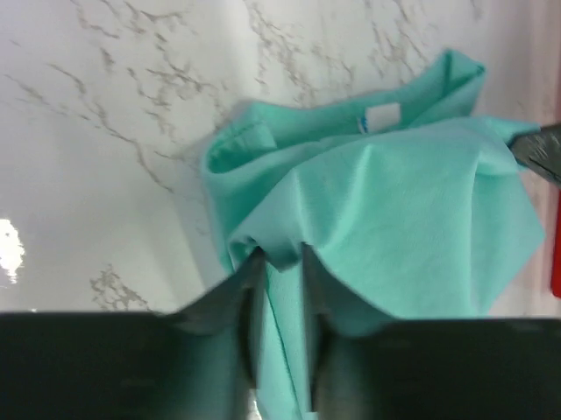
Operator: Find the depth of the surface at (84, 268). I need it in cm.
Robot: About 15.6 cm
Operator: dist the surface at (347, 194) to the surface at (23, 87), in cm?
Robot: About 14.3 cm
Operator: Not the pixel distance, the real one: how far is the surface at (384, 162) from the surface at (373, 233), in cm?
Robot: About 3.8 cm
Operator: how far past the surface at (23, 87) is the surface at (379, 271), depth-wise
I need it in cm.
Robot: About 5.8 cm
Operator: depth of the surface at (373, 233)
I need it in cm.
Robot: About 18.5 cm
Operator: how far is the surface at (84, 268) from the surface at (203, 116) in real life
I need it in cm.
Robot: About 9.1 cm
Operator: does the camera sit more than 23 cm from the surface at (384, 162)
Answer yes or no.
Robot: No
